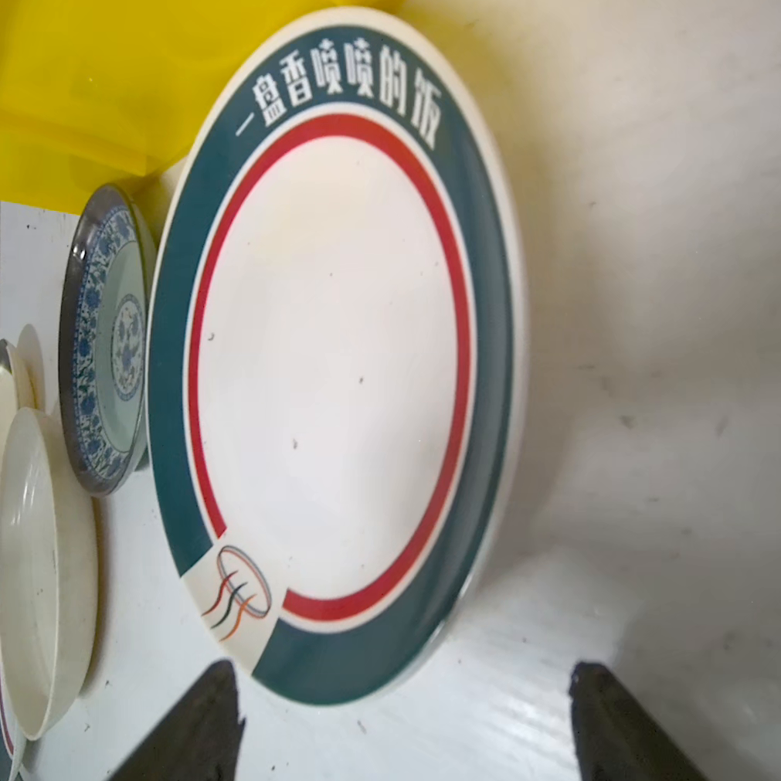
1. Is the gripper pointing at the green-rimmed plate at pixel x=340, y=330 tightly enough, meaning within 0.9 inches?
no
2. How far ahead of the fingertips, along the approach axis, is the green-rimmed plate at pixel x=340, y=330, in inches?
About 3.1 inches.
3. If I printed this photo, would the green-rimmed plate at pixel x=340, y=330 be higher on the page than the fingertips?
Yes.
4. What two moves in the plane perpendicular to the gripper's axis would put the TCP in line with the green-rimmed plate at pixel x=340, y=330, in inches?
Left by 0.6 inches, then up by 1.4 inches.
